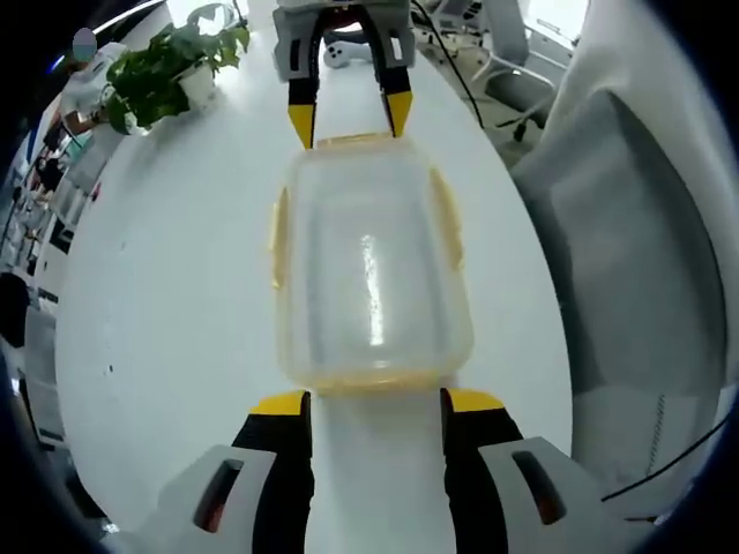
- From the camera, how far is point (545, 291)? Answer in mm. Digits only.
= 199
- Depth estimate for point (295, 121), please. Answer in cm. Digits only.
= 15.7
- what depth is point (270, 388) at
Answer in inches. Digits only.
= 7.1
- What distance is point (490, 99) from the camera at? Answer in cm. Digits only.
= 138.7
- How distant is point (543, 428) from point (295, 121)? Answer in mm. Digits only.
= 343
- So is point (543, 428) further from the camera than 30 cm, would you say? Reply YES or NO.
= NO
